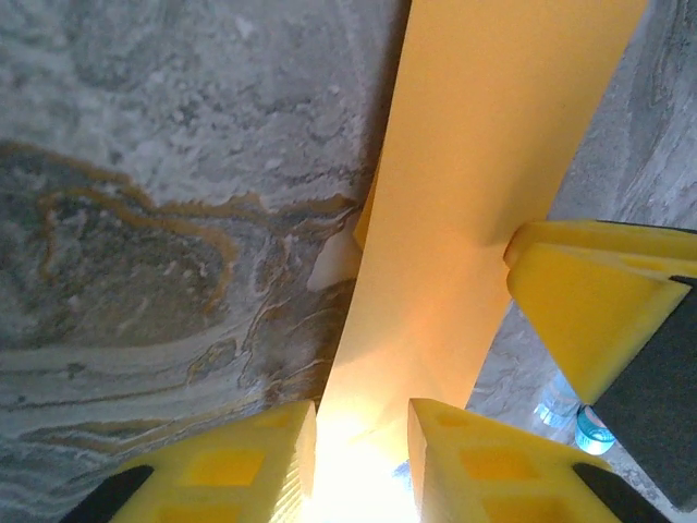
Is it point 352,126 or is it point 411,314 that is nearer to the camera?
point 352,126

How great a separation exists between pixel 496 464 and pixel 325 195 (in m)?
0.054

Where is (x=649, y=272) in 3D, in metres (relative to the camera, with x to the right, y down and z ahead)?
(0.068, 0.002, 0.097)

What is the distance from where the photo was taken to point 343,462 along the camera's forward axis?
129 millimetres

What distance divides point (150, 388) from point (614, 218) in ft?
0.765

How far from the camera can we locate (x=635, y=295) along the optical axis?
94 millimetres

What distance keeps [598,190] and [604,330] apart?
0.107 m

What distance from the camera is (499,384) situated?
214 mm

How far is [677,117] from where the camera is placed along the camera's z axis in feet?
0.713

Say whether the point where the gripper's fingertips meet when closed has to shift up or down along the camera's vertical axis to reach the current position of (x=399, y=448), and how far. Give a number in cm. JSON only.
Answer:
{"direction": "down", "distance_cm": 3.2}

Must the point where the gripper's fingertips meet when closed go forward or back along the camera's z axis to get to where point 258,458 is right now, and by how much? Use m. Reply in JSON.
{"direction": "back", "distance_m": 0.024}

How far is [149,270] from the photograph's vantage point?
0.199 feet

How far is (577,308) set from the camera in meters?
0.105

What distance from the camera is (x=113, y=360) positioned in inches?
2.49

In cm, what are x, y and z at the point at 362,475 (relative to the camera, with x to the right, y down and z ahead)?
(0.3, 7.2, 14.4)

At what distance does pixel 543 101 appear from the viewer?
0.371ft

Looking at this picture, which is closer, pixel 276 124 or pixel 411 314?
pixel 276 124

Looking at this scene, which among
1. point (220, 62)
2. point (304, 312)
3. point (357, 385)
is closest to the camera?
point (220, 62)

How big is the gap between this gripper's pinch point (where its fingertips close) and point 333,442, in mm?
31

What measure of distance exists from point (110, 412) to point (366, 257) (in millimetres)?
54

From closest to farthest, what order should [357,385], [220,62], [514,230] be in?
1. [220,62]
2. [357,385]
3. [514,230]

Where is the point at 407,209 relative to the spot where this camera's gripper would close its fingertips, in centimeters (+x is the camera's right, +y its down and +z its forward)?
(1.1, -4.7, 0.1)

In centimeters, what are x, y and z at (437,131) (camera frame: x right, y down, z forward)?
(1.7, -2.7, 8.9)

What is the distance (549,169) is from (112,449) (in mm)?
135

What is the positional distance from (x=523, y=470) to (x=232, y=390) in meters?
0.054

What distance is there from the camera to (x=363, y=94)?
7.3 centimetres

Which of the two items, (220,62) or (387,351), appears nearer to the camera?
(220,62)
